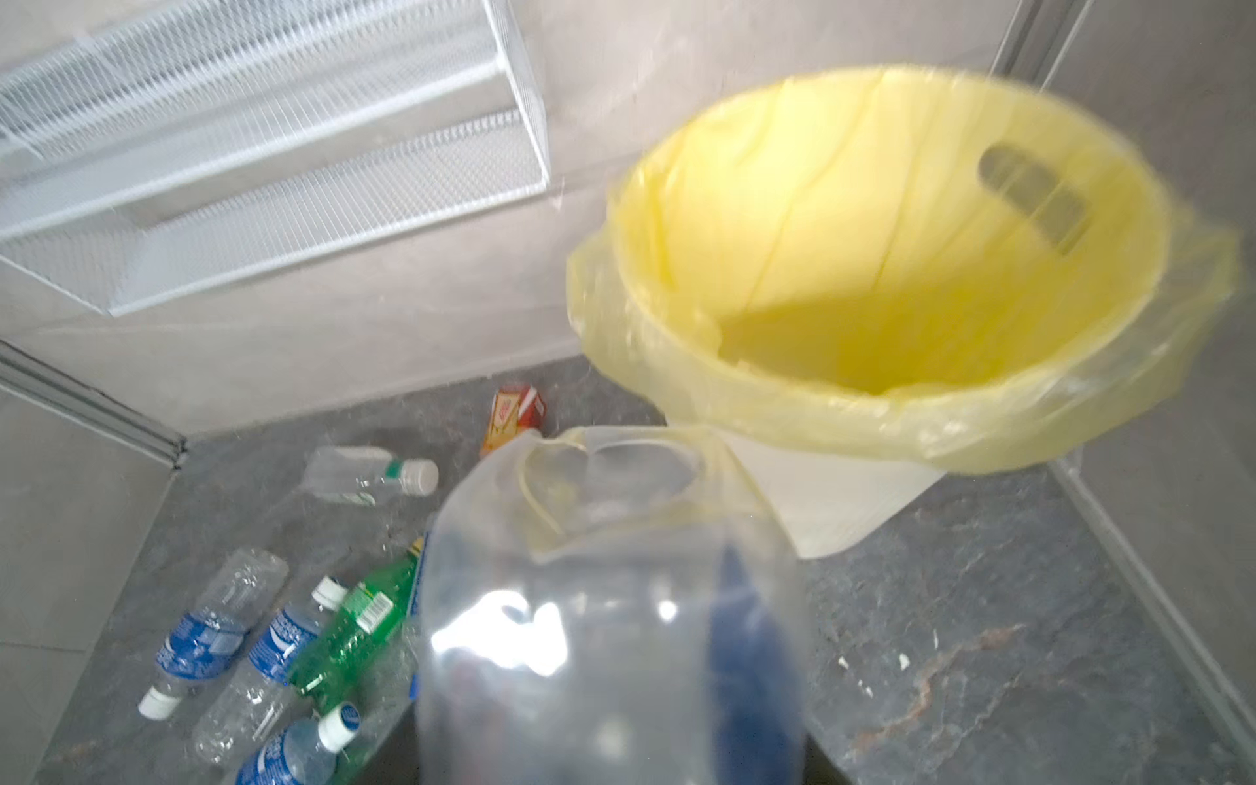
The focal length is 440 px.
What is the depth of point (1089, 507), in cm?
39.7
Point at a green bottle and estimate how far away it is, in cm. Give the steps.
Location: (333, 661)
Edges: (343, 602), (389, 640)
Size in pixels = √((389 - 343)² + (640 - 602)²) = 60 px
Actual size ≈ 5.8 cm
Distance from the camera = focal length × actual size / size in pixels = 440 × 5.8 / 60 = 42.5 cm
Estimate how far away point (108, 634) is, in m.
0.564
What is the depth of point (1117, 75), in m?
0.350
